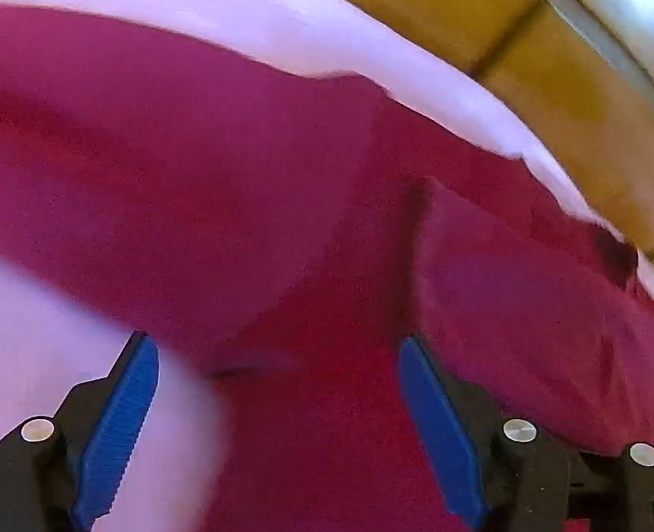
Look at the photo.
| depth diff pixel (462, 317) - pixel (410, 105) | -10 centimetres. |
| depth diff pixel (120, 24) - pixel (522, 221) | -9 centimetres. |
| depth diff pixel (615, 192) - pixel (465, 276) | 25 centimetres. |
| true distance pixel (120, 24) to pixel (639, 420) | 38 centimetres. |
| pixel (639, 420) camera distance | 24 centimetres. |
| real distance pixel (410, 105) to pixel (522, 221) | 11 centimetres. |
